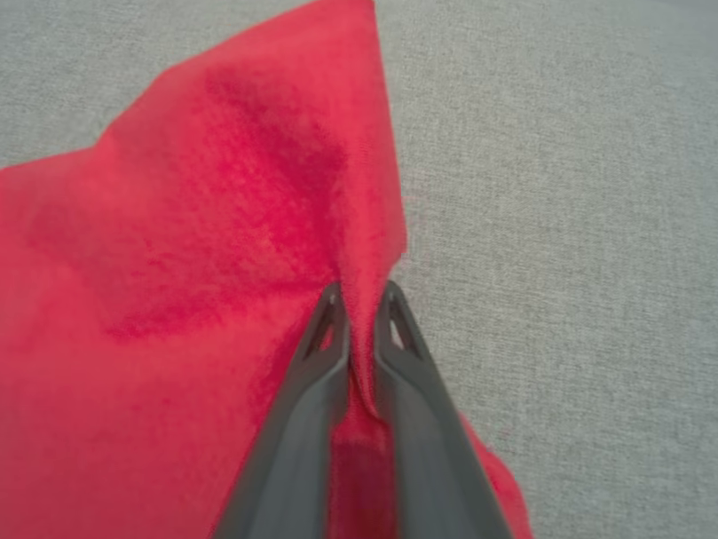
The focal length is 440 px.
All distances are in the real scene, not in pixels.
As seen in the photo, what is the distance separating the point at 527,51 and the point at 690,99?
94mm

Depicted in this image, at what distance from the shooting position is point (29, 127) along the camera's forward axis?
189 mm

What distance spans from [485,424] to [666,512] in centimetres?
7.1

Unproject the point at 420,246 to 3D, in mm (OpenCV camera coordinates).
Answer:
(26, -10, 185)

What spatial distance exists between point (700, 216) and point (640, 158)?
38 millimetres

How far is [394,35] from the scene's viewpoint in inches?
9.24

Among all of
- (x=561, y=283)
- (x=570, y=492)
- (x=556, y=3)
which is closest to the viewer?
(x=570, y=492)

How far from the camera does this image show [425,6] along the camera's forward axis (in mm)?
252

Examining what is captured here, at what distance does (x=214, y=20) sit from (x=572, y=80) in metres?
0.20

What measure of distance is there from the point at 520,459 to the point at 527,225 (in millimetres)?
95

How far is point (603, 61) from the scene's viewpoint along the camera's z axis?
9.67 inches

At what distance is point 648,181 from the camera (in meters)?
0.21

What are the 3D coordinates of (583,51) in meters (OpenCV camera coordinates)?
(0.128, -0.125, 0.248)

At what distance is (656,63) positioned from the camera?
25.1cm

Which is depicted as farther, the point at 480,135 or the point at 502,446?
the point at 480,135

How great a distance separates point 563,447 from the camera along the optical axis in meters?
0.16

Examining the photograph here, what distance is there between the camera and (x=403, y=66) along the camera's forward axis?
0.738 ft

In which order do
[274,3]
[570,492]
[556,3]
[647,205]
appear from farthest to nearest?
[556,3], [274,3], [647,205], [570,492]

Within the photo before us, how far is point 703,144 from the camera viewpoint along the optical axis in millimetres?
227

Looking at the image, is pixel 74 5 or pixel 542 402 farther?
pixel 74 5

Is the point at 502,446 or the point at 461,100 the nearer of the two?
the point at 502,446

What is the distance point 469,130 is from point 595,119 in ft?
0.23

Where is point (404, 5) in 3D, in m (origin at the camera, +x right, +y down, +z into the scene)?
(0.027, -0.153, 0.250)
